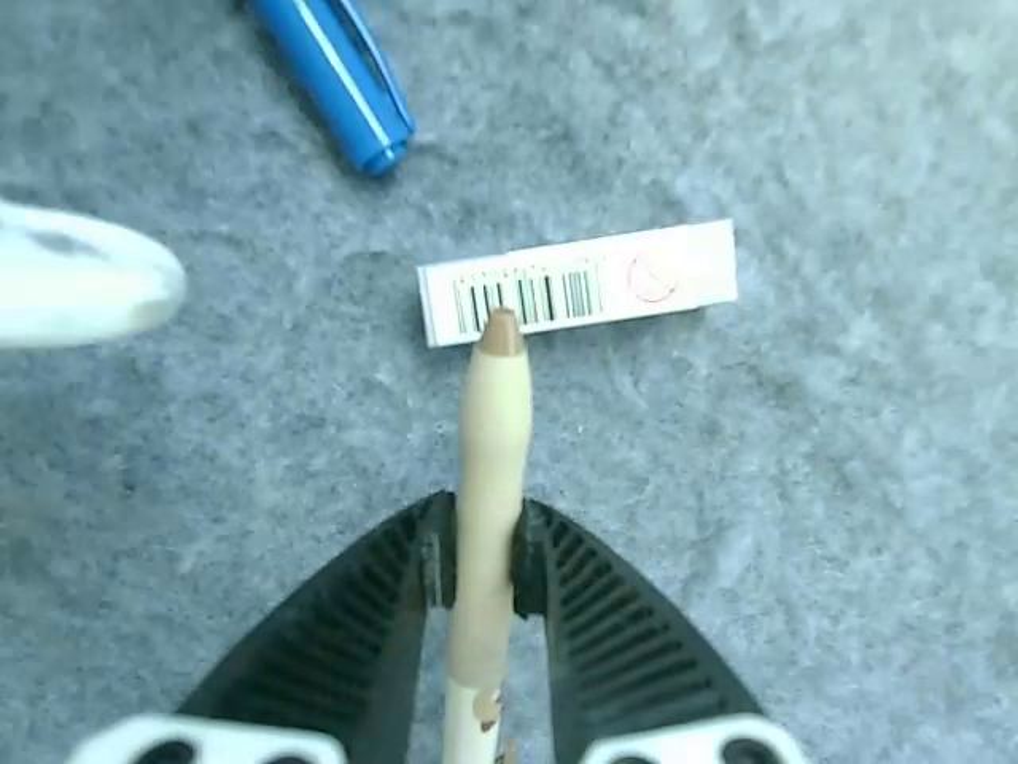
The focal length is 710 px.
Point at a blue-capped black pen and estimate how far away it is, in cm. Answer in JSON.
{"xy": [341, 67], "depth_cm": 12.9}
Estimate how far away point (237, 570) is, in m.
0.16
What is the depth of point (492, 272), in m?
0.13
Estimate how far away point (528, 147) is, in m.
0.14
